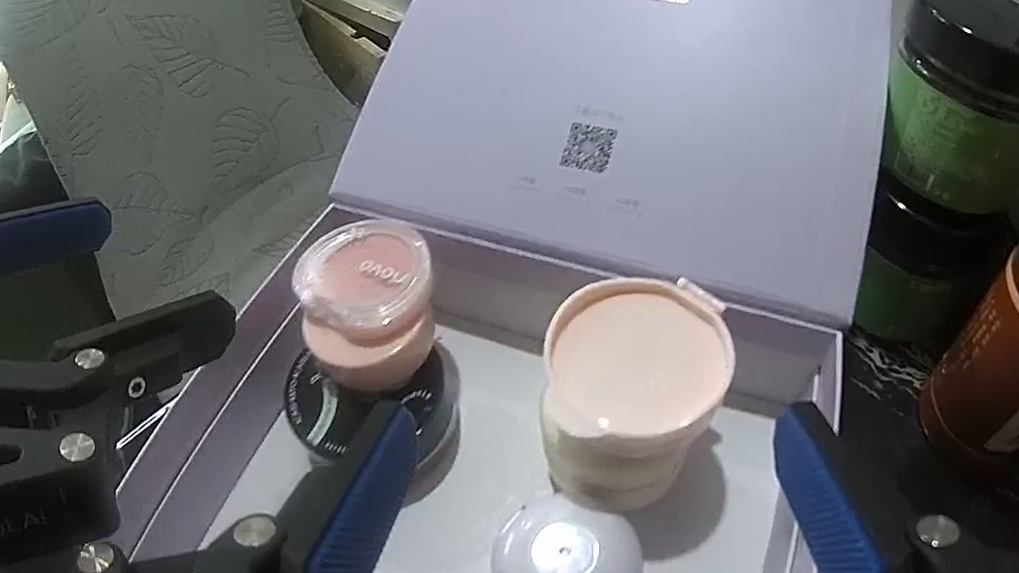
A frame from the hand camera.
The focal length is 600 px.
Suppose a fan blew on the black jar from the side that faces away from the centre of the picture. Which way would it get pushed, right or left? right
So that the arms' paths don't cross, which object should the left-hand arm in the image handle, the peach lid or the black jar? the black jar
